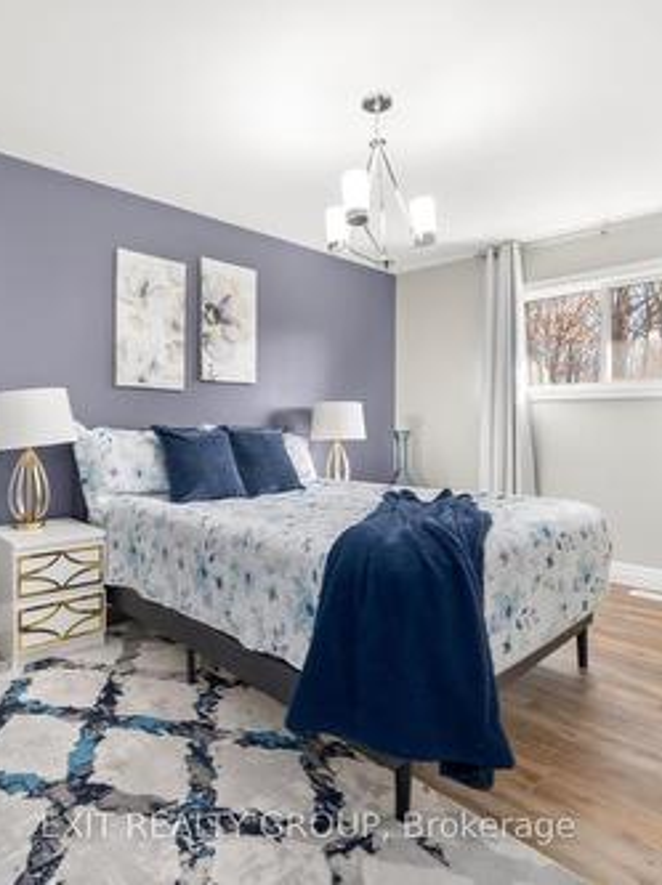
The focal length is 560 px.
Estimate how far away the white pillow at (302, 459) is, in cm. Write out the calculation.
Edges: (289, 432), (309, 484)
True span: about 38.7 cm
Apparent span = sqrt((309 - 289)^2 + (484 - 432)^2) = 56 px
Distance from the camera = focal length * true span / apparent span = 560 * 38.7 / 56 = 387.0 cm
